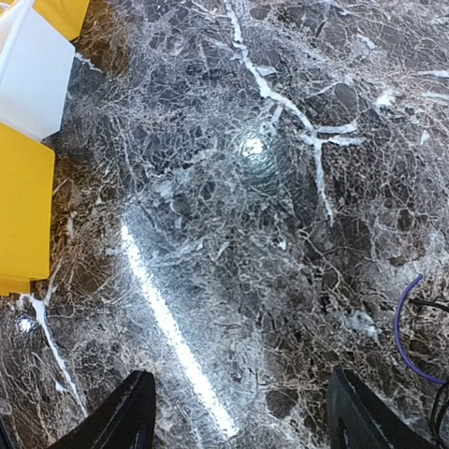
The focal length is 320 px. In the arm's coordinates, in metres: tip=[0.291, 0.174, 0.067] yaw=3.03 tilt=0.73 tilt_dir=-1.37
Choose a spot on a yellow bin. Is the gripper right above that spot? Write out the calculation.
Yellow bin: pixel (0, 168)
Going straight down, the gripper lands at: (272, 359)
Gap right in the picture: about -0.162 m
Gap up in the picture: about 0.104 m
Picture right, in the arm's axes = (cos(yaw), sin(yaw)) = (cos(3.03), sin(3.03)) = (-0.994, 0.111)
Picture up, in the arm's axes = (-sin(yaw), cos(yaw)) = (-0.111, -0.994)
Move = gap right * picture right + gap up * picture up = -0.162 * (-0.994, 0.111) + 0.104 * (-0.111, -0.994) = (0.149, -0.121) m
Goal = tip + move = (0.291, 0.174) + (0.149, -0.121) = (0.440, 0.053) m
Length of the move = sqrt(0.149^2 + (-0.121)^2) = 0.192 m
Lined up (within 0.02 m)? 0.192 >= 0.02, so no
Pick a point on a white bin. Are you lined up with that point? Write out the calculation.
White bin: pixel (17, 61)
Going straight down, the gripper lands at: (272, 359)
Gap right in the picture: about -0.171 m
Gap up in the picture: about 0.190 m
Picture right, in the arm's axes = (cos(yaw), sin(yaw)) = (cos(3.03), sin(3.03)) = (-0.994, 0.111)
Picture up, in the arm's axes = (-sin(yaw), cos(yaw)) = (-0.111, -0.994)
Move = gap right * picture right + gap up * picture up = -0.171 * (-0.994, 0.111) + 0.190 * (-0.111, -0.994) = (0.149, -0.208) m
Goal = tip + move = (0.291, 0.174) + (0.149, -0.208) = (0.440, -0.034) m
Length of the move = sqrt(0.149^2 + (-0.208)^2) = 0.256 m
Lined up (within 0.02 m)? 0.256 >= 0.02, so no
